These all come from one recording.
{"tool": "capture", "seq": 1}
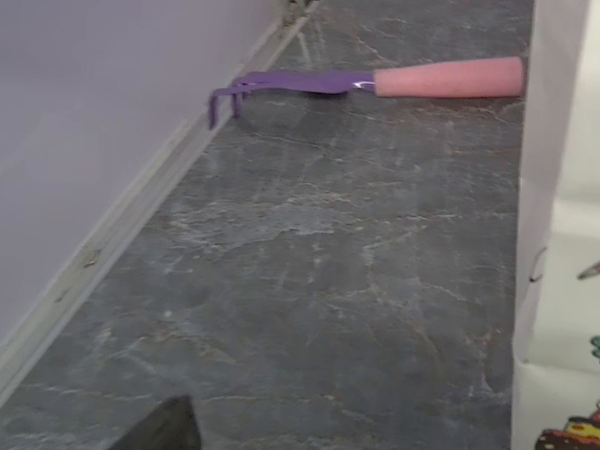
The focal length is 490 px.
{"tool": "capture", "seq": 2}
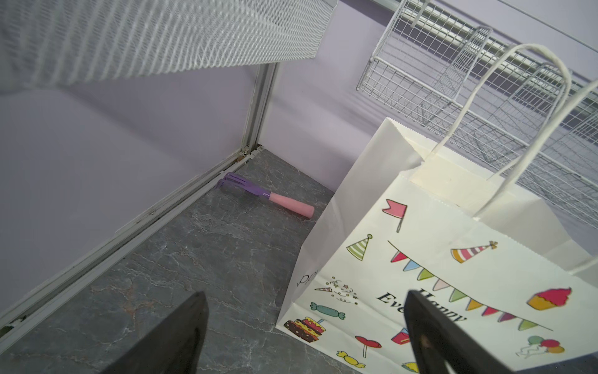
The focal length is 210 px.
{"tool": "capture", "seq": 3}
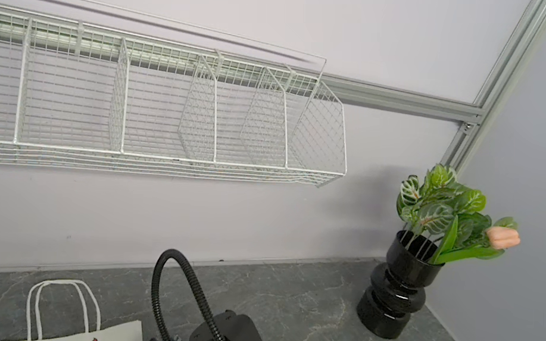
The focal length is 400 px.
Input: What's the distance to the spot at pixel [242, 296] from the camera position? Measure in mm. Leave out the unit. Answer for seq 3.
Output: 763
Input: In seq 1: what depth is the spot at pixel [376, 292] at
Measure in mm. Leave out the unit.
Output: 252
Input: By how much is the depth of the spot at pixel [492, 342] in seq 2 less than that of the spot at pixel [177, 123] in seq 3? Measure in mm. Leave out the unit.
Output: 450
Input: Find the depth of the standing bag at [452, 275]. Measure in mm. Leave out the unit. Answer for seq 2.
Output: 170
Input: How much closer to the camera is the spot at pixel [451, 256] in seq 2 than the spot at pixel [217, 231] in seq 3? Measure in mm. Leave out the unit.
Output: 627
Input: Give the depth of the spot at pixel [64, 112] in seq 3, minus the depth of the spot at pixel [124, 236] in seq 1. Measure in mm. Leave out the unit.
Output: 223
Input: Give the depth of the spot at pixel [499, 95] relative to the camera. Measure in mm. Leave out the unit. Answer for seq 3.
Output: 879
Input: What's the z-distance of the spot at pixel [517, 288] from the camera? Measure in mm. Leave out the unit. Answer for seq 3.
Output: 825
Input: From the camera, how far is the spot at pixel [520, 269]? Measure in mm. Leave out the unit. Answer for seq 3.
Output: 824
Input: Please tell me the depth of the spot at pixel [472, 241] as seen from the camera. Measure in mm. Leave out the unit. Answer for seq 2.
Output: 154
